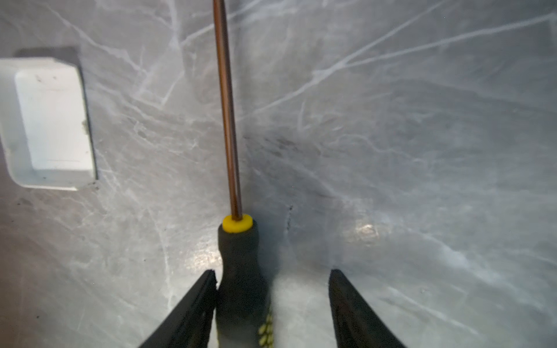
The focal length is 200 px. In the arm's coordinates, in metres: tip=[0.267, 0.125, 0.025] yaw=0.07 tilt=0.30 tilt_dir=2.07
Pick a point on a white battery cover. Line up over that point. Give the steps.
White battery cover: pixel (51, 121)
Where the gripper would land: (269, 280)
Gap right in the picture ≈ -0.109 m
Gap up in the picture ≈ 0.071 m
Picture right, in the arm's axes = (cos(yaw), sin(yaw)) = (cos(0.07), sin(0.07)) = (0.998, 0.070)
Picture up, in the arm's axes = (-sin(yaw), cos(yaw)) = (-0.070, 0.998)
Move = gap right × picture right + gap up × picture up = -0.109 × (0.998, 0.070) + 0.071 × (-0.070, 0.998) = (-0.114, 0.063) m
Target = tip + move = (0.267, 0.125) + (-0.114, 0.063) = (0.153, 0.188) m
Distance to move = √((-0.114)² + 0.063²) = 0.130 m
Lined up to begin with (within 0.02 m)? 0.130 ≥ 0.02, so no
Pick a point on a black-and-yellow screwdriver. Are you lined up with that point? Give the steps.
Black-and-yellow screwdriver: pixel (241, 271)
Where the gripper would land: (269, 280)
Gap right in the picture ≈ -0.011 m
Gap up in the picture ≈ 0.011 m
Picture right, in the arm's axes = (cos(yaw), sin(yaw)) = (cos(0.07), sin(0.07)) = (0.998, 0.070)
Picture up, in the arm's axes = (-sin(yaw), cos(yaw)) = (-0.070, 0.998)
Move = gap right × picture right + gap up × picture up = -0.011 × (0.998, 0.070) + 0.011 × (-0.070, 0.998) = (-0.012, 0.010) m
Target = tip + move = (0.267, 0.125) + (-0.012, 0.010) = (0.255, 0.135) m
Distance to move = √((-0.012)² + 0.010²) = 0.016 m
Lined up (within 0.02 m)? 0.016 < 0.02, so yes
